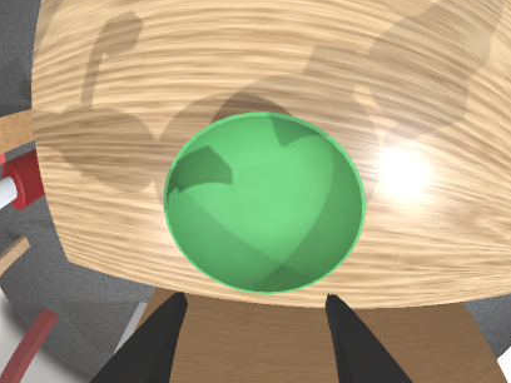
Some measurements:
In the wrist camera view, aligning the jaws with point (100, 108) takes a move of 6.9 inches left and 4.6 inches up.
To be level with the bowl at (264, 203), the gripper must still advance 4.7 inches.
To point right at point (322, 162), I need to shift 2.1 inches right and 2.0 inches up.
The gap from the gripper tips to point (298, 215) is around 4.8 inches.
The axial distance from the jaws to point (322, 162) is 4.1 inches.
